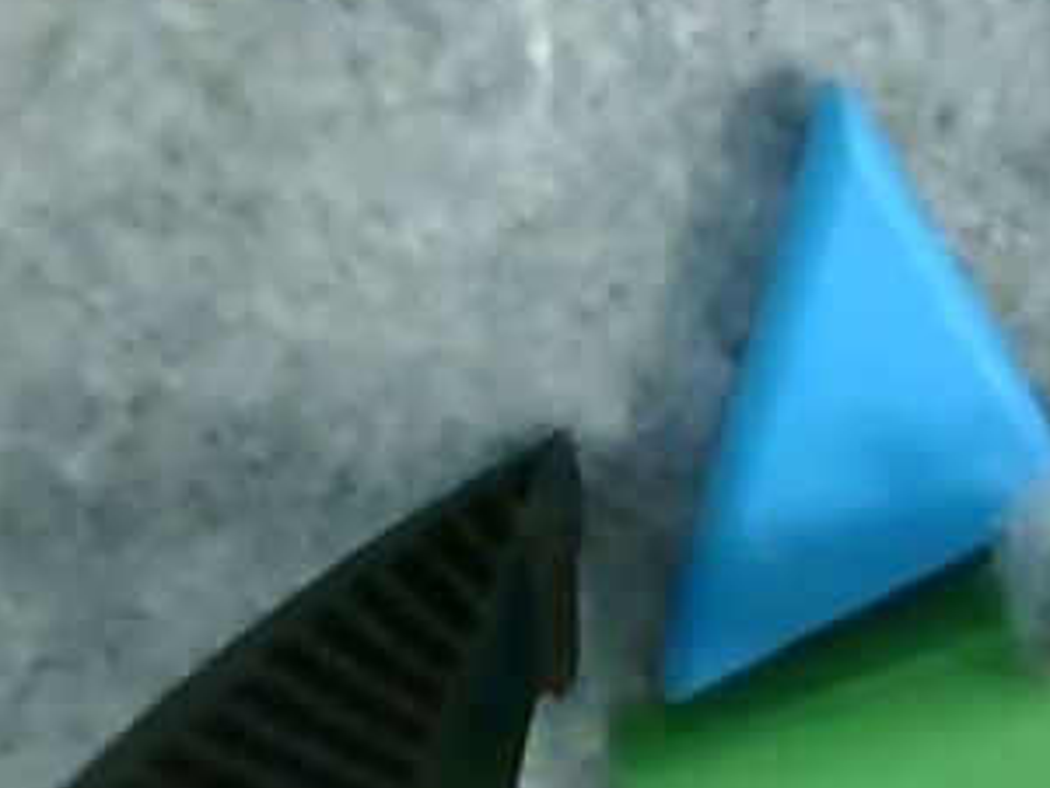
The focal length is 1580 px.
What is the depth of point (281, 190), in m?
0.109
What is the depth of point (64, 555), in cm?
12.3
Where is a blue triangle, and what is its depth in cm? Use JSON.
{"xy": [887, 436], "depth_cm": 10.6}
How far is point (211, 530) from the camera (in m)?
0.122
